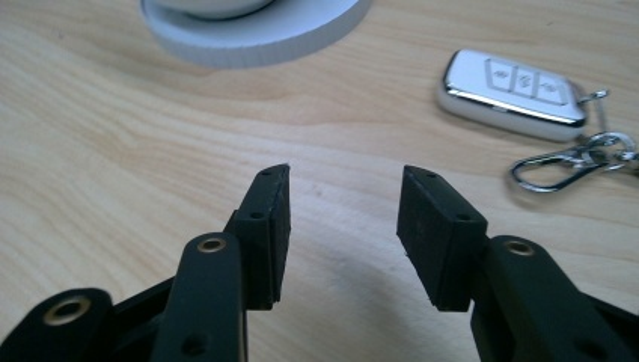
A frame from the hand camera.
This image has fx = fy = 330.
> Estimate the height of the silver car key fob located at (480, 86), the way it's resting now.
16 mm
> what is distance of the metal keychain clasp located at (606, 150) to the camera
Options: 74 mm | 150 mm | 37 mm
150 mm
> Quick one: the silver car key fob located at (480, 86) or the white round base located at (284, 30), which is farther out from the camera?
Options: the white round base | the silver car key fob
the white round base
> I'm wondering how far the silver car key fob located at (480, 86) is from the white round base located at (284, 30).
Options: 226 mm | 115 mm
115 mm
